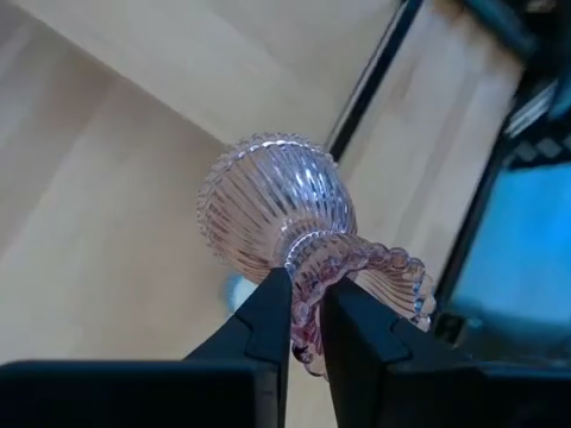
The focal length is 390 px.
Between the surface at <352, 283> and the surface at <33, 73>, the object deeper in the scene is the surface at <33, 73>.
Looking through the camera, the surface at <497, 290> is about 60.2 cm away.
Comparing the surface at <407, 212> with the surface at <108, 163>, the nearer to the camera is the surface at <108, 163>.
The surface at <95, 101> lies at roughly 37.3 cm from the camera.
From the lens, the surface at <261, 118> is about 28.7 cm away.
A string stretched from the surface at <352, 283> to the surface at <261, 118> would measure 21.6 cm.
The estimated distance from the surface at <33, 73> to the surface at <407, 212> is 45.9 cm.
